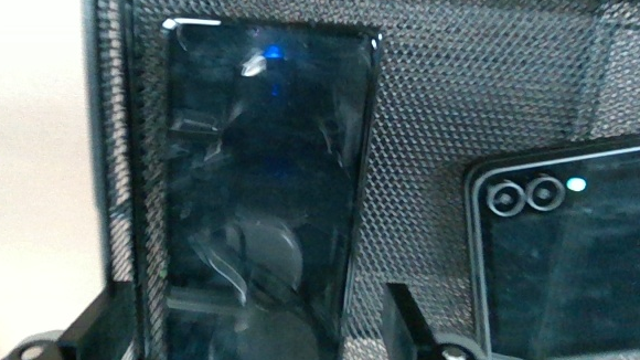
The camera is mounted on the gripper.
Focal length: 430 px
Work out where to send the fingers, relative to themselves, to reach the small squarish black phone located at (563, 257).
123 millimetres right, then 9 millimetres up, then 10 millimetres forward

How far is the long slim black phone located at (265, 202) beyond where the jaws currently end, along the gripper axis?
about 45 millimetres

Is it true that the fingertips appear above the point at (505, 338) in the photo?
yes

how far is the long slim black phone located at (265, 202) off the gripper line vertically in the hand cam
24 millimetres up

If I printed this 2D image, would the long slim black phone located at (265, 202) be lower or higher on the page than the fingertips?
higher

